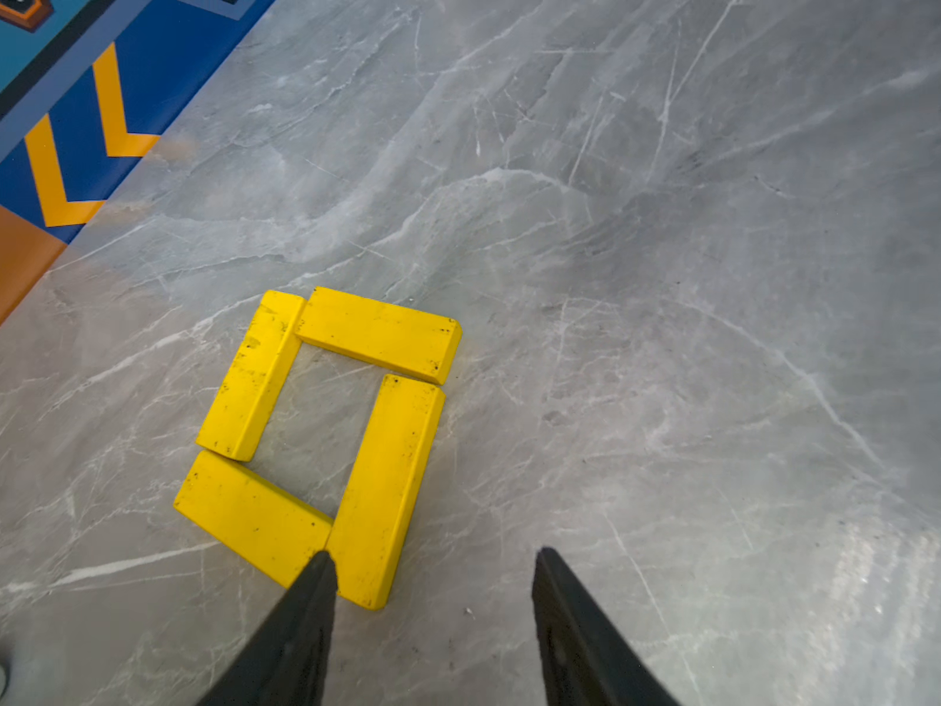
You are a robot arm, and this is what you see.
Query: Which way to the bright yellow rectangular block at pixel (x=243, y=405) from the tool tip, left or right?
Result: Left, no doubt.
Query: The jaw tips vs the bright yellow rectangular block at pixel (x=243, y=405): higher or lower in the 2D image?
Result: The jaw tips are lower in the 2D image.
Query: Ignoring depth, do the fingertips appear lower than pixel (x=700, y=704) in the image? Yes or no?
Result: No.
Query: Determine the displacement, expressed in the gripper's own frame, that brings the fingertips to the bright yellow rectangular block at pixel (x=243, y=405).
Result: Shift 10.5 centimetres left, 3.6 centimetres down and 11.5 centimetres forward.
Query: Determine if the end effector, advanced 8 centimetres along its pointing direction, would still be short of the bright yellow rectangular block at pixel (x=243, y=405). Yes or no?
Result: Yes.
